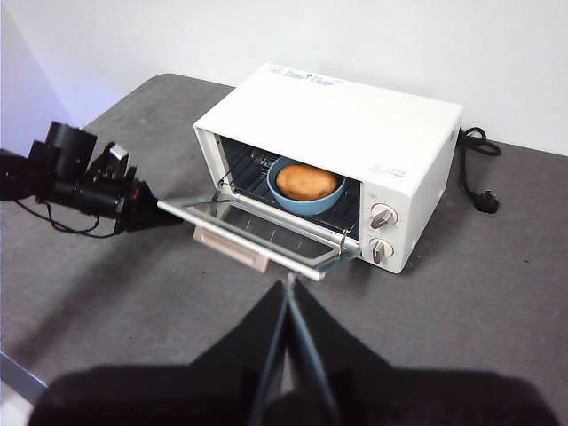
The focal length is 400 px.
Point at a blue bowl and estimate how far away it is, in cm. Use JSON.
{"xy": [318, 206], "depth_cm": 60.2}
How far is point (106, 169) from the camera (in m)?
0.597
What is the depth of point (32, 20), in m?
1.265
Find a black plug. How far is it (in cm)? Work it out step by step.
Position in the image: (485, 203)
Opposite edges: (481, 194), (491, 213)
Apparent size = sqrt((491 - 481)^2 + (213 - 194)^2) = 21 px
Physical size: about 3.9 cm
Distance = focal length * physical size / apparent size = 400 * 3.9 / 21 = 74.3 cm
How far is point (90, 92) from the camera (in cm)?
137.4
